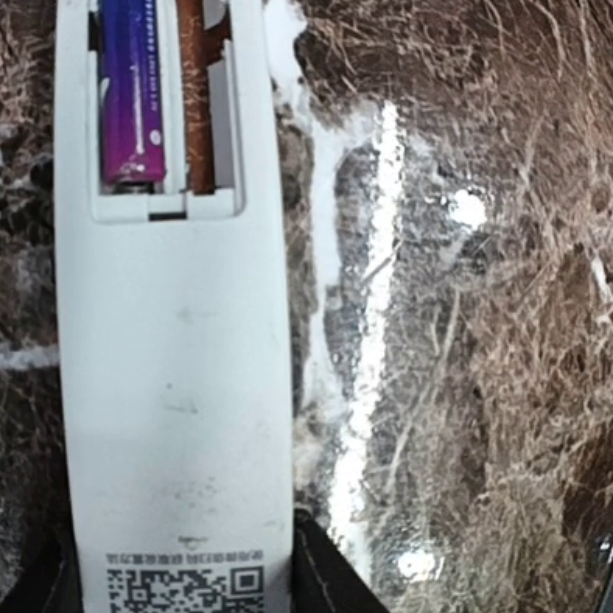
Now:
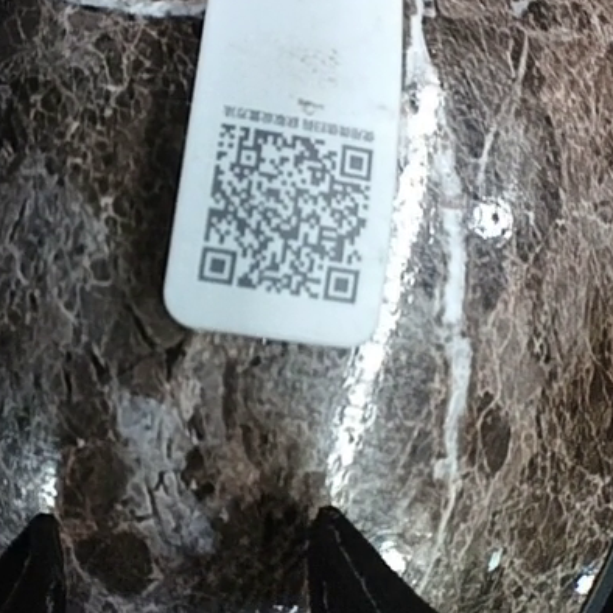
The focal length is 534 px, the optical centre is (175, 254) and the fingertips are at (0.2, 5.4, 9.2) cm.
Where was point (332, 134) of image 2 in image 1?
[218, 562]
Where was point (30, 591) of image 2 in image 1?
out of view
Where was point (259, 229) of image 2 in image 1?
out of view
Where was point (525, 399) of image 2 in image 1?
out of view
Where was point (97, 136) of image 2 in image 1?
out of view
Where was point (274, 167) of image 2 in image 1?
[166, 599]
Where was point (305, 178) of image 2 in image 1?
[197, 603]
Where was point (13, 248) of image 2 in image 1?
out of view
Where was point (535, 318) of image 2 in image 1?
[451, 587]
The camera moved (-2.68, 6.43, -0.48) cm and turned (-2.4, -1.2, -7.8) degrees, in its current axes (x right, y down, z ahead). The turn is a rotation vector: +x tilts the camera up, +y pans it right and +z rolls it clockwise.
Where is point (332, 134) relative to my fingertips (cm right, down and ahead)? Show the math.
In image 1: (218, 562)
Lens distortion: too large to triangulate
Estimated depth ≈ 8.1 cm
Right of the camera = (x − centre x) × depth / focal length = (332 − 175) × 8.1 / 534 = 2.4 cm
Down from the camera = (y − centre y) × depth / focal length = (134 − 254) × 8.1 / 534 = -1.8 cm
Offset = (right, down, depth) − fingertips = (2.4, -1.8, 8.1) − (0.2, 5.4, 9.2) = (2.2, -7.2, -1.1) cm
Is that point where the fingertips would close? no
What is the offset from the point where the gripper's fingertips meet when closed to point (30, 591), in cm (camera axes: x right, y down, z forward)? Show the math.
In image 1: out of view, so can't triangulate
Estimated depth ≈ 7.3 cm
Right of the camera ≈ -2.3 cm
Down from the camera ≈ 5.5 cm
Offset = (right, down, depth) − fingertips = (-2.3, 5.5, 7.3) − (0.2, 5.4, 9.2) = (-2.5, 0.1, -1.9) cm
Is that point where the fingertips would close? maybe
